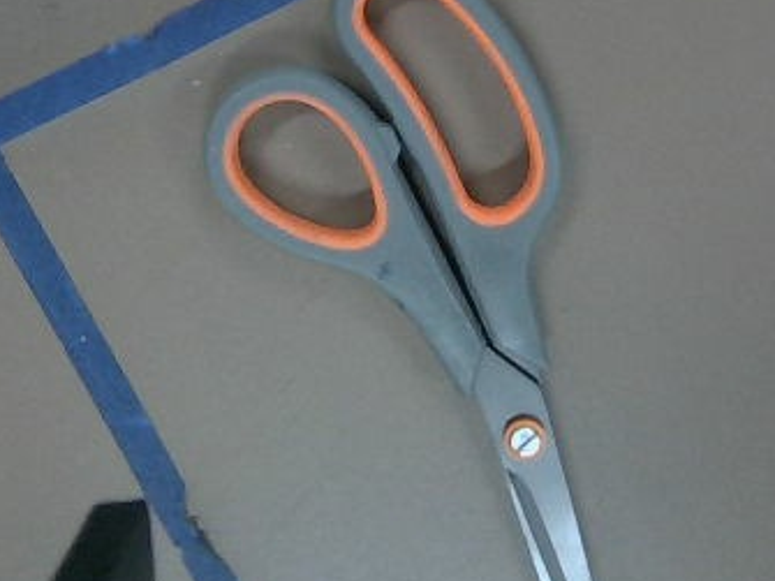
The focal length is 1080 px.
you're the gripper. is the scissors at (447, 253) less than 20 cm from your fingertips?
yes

